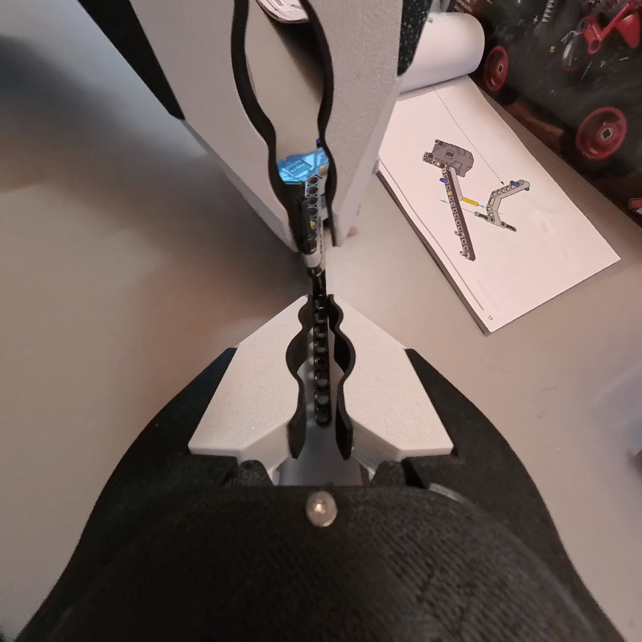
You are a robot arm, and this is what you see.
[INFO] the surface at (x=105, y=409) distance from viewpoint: 0.138 metres
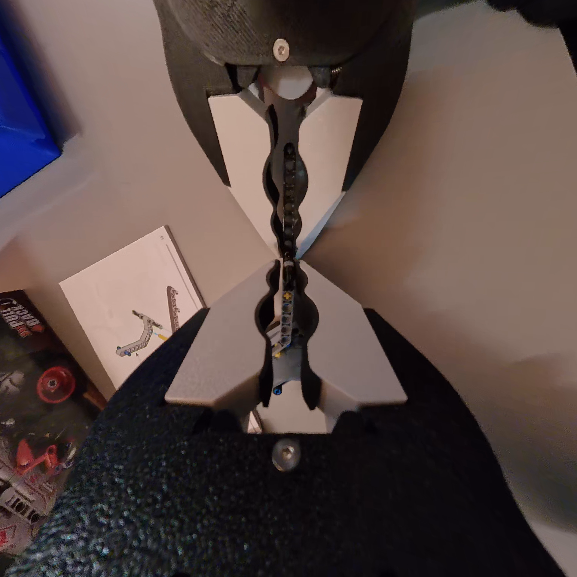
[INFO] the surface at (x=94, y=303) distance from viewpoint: 0.227 metres
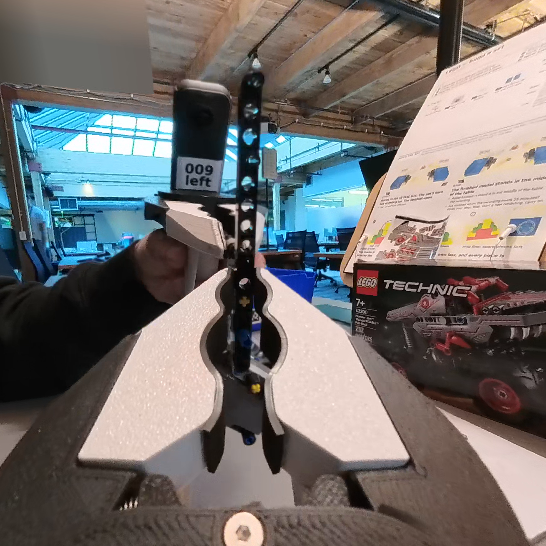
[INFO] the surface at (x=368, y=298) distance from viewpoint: 0.415 metres
